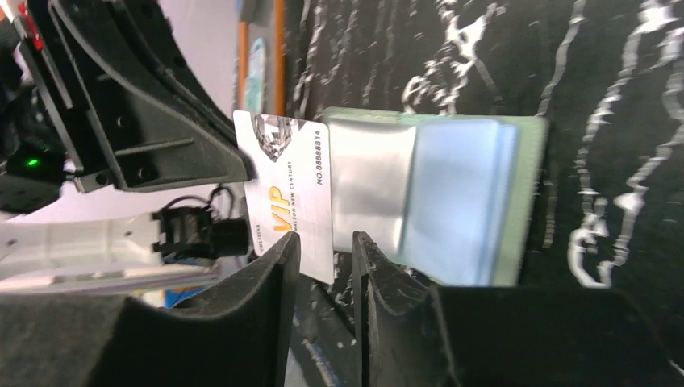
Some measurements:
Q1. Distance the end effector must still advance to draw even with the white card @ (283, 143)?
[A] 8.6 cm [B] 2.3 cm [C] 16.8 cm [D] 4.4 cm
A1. [D]

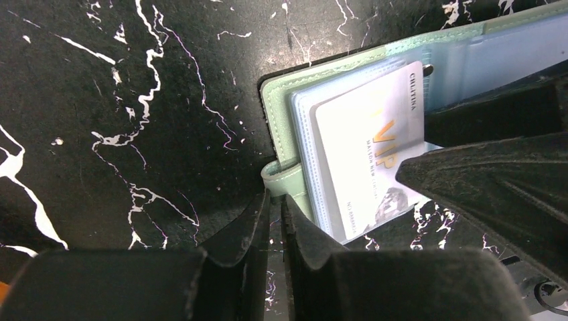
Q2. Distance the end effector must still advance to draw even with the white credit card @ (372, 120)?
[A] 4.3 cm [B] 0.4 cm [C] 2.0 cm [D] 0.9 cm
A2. [C]

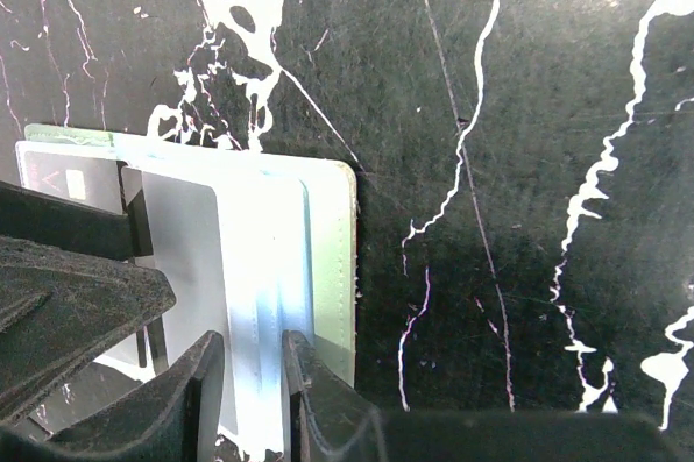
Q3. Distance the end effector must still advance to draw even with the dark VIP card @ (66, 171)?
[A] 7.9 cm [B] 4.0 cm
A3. [A]

